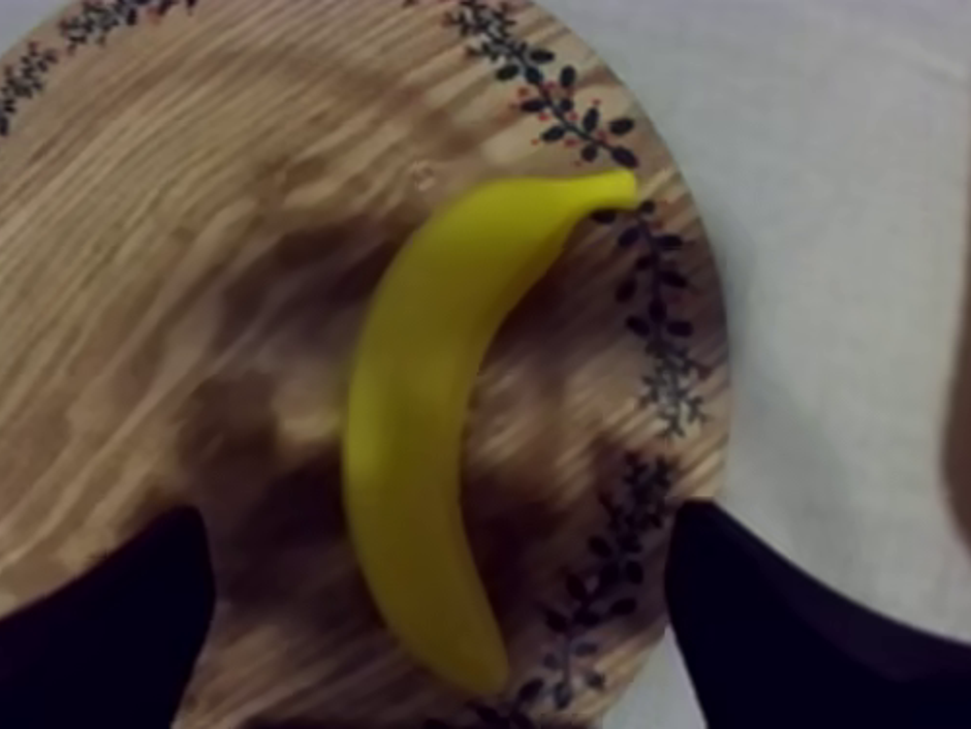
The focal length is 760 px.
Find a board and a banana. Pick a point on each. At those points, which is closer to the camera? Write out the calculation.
Board: at (107, 291), depth ≈ 22.1 cm
Banana: at (419, 437), depth ≈ 18.4 cm
Depths: 18.4 < 22.1
Closer: banana
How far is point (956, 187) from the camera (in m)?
0.219
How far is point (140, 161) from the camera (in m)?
0.225
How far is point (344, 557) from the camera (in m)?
0.211
